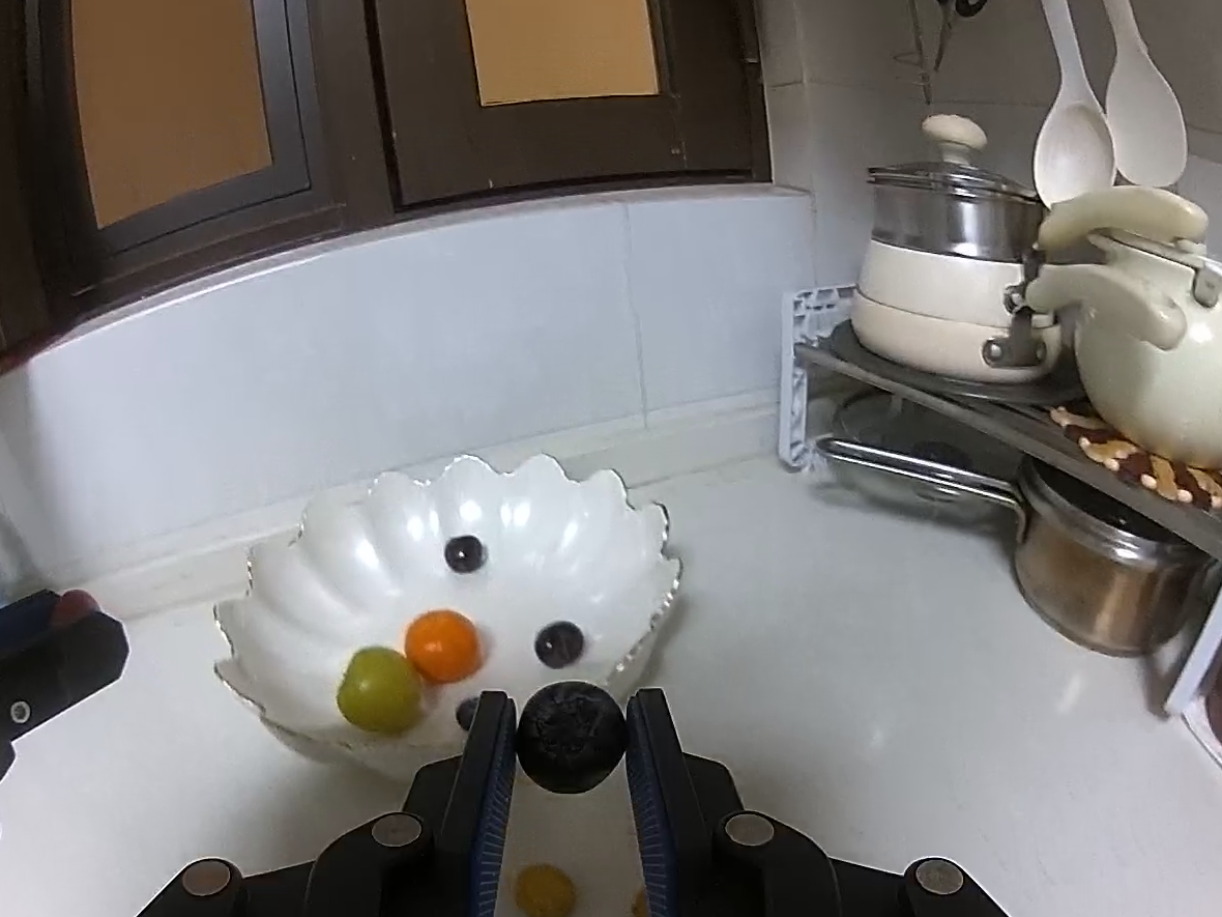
Scanning upward from the bottom edge of the image, which of the small dark round fruit at (569, 742) or the dark berry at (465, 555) do you hit last?
the dark berry
When rendering a z-buffer whose values increase with distance from the camera, which has the smaller value, the small dark round fruit at (569, 742) or the dark berry?
the small dark round fruit
If I tell someone to run a cable straight from the camera to one object, which needs more cable, the small dark round fruit at (569, 742) or the dark berry?
the dark berry
